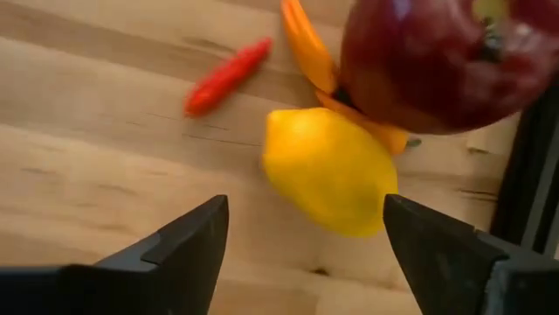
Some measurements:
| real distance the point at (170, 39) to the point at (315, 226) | 125 mm |
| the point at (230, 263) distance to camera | 157 mm |
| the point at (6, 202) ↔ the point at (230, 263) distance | 121 mm |
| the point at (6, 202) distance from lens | 148 mm |
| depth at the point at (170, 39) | 145 mm |
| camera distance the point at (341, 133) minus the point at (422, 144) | -34 mm |
